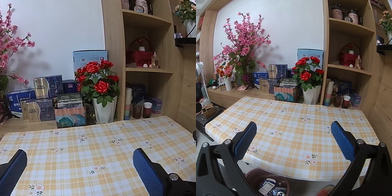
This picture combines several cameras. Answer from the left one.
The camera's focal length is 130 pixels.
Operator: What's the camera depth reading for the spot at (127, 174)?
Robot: 0.444 metres.
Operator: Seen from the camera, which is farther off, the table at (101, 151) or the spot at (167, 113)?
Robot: The spot at (167, 113).
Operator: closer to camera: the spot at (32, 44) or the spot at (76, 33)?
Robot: The spot at (32, 44).
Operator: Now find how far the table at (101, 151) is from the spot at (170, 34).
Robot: 0.934 metres.
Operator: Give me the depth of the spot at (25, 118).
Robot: 0.939 metres.
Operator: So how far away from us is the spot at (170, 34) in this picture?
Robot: 0.795 metres.
